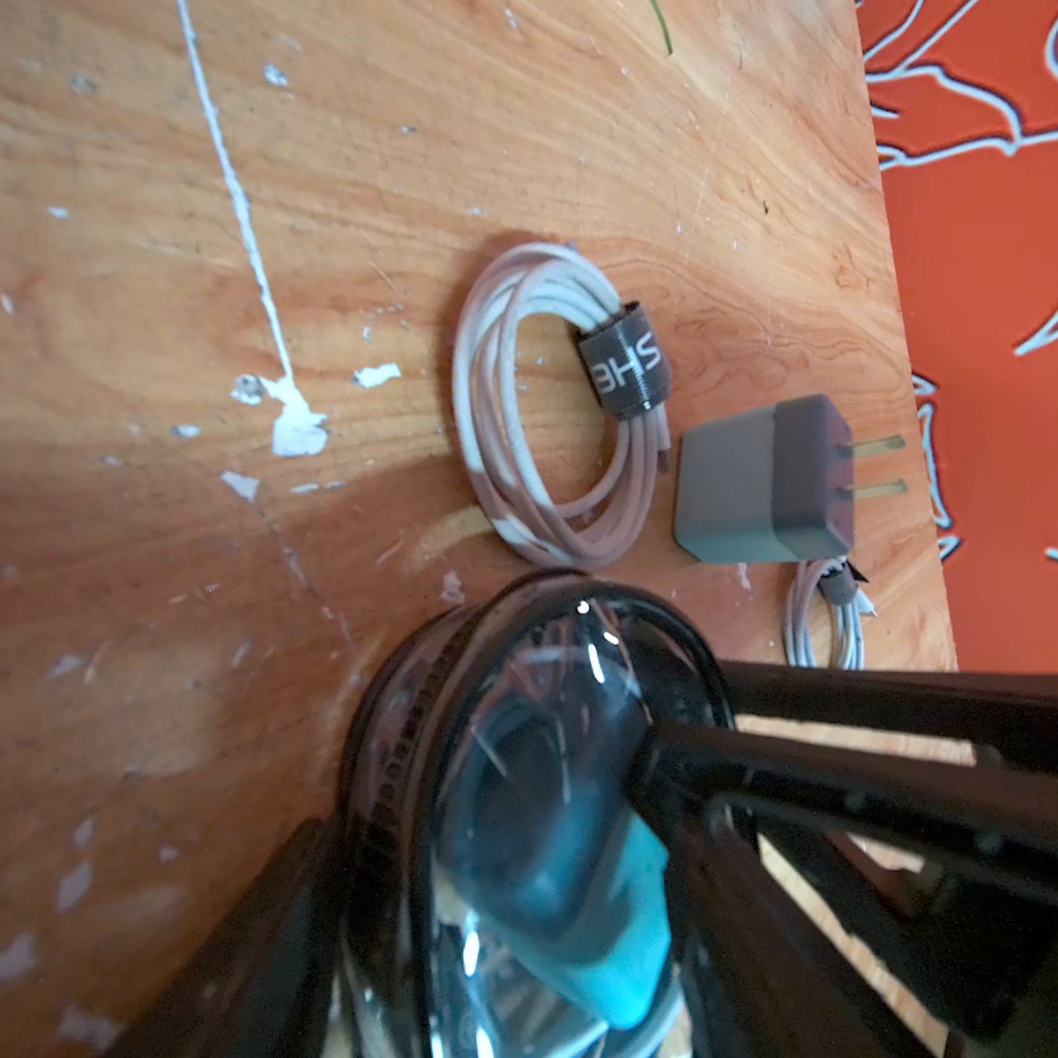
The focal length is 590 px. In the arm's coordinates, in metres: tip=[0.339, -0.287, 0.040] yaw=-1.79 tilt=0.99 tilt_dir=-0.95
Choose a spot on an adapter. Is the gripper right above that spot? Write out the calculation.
Adapter: pixel (769, 494)
Spot straight below the gripper: (500, 847)
Error right in the picture ~ 0.098 m
Error up in the picture ~ 0.069 m
Picture right, in the arm's axes = (cos(yaw), sin(yaw)) = (cos(-1.79), sin(-1.79)) = (-0.217, -0.976)
Picture up, in the arm's axes = (-sin(yaw), cos(yaw)) = (0.976, -0.217)
Move = error right * picture right + error up * picture up = 0.098 * (-0.217, -0.976) + 0.069 * (0.976, -0.217) = (0.046, -0.111) m
Target = tip + move = (0.339, -0.287) + (0.046, -0.111) = (0.385, -0.398) m
Length of the move = sqrt(0.046**2 + (-0.111)**2) = 0.120 m
Lined up (within 0.02 m)? 0.120 >= 0.02, so no
